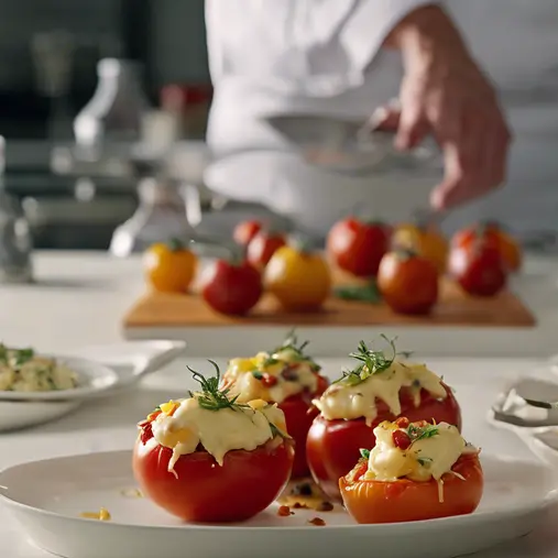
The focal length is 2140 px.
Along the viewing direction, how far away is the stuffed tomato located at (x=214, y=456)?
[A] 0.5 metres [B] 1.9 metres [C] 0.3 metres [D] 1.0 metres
D
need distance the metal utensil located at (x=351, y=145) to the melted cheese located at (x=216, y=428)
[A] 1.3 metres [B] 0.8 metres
A
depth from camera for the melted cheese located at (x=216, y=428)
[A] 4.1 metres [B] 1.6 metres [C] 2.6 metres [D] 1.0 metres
D
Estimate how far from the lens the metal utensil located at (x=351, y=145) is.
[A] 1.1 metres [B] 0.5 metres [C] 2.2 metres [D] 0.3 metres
C
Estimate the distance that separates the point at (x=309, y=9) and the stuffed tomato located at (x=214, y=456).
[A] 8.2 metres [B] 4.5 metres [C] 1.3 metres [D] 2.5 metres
C
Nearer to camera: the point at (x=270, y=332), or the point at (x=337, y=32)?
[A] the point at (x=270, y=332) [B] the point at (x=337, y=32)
A
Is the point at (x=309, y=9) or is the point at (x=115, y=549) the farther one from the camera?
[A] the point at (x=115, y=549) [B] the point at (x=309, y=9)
B
